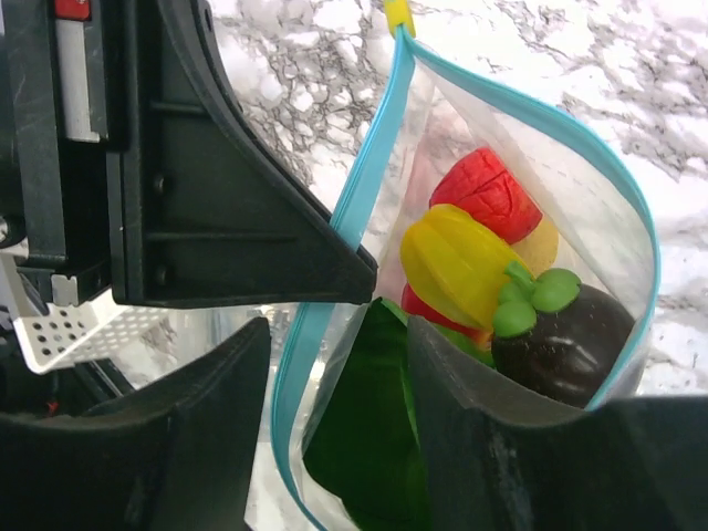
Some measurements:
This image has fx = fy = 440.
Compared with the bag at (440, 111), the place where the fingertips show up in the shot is lower.
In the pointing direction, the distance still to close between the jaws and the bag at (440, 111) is 11.5 in.
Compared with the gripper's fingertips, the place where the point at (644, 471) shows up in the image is lower.
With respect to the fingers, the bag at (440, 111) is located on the right.
